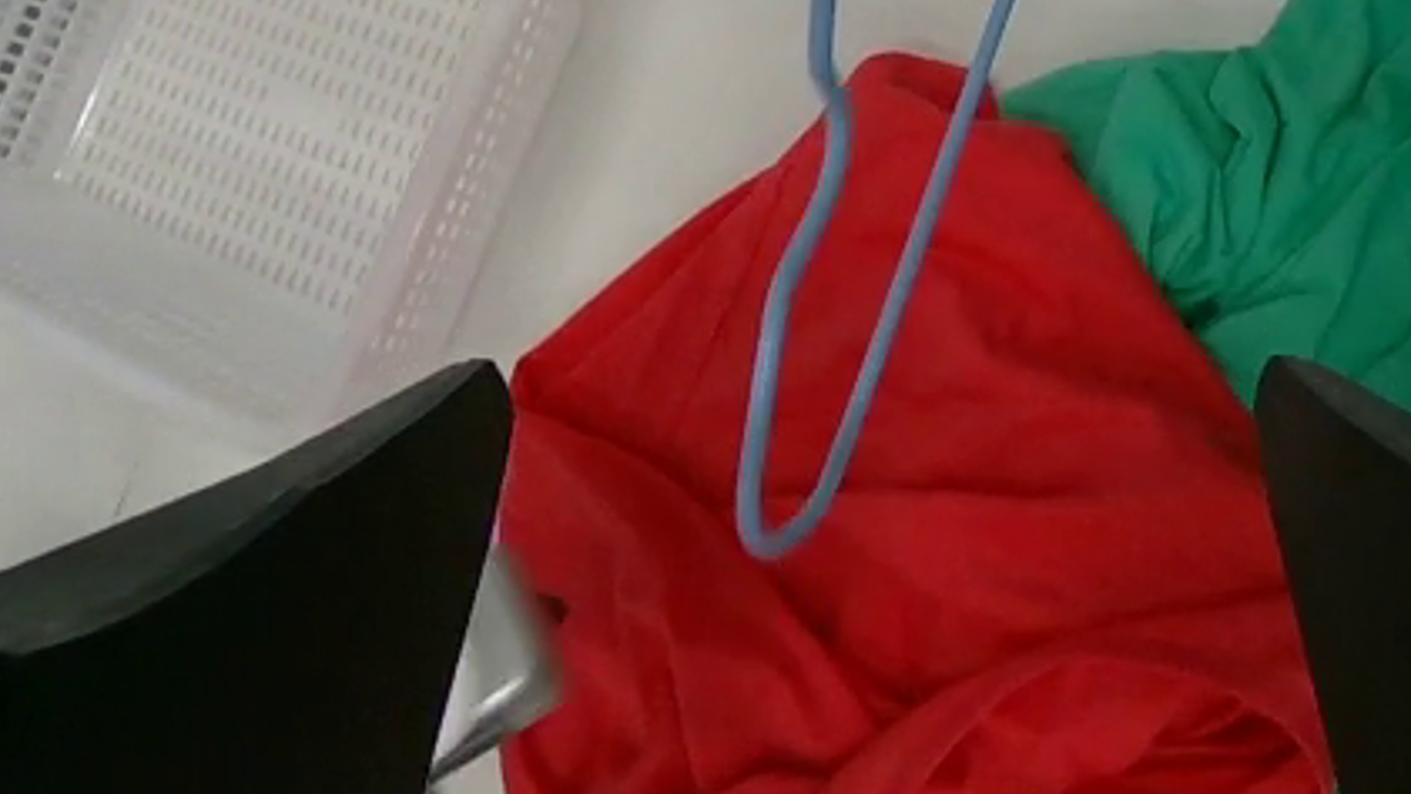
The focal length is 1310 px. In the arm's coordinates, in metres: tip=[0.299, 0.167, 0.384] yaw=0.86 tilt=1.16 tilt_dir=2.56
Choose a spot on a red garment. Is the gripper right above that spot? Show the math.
Red garment: at (933, 748)
Spot straight below the gripper: (1154, 518)
Error right in the image ≈ -0.081 m
Error up in the image ≈ -0.076 m
Image right, in the arm's axes = (cos(yaw), sin(yaw)) = (cos(0.86), sin(0.86)) = (0.652, 0.758)
Image up, in the arm's axes = (-sin(yaw), cos(yaw)) = (-0.758, 0.652)
Move = error right · image right + error up · image up = -0.081 · (0.652, 0.758) + (-0.076) · (-0.758, 0.652) = (0.005, -0.111) m
Goal = tip + move = (0.299, 0.167) + (0.005, -0.111) = (0.304, 0.056) m
Length of the move = √(0.005² + (-0.111)²) = 0.111 m
Lined up (within 0.02 m)? 0.111 ≥ 0.02, so no
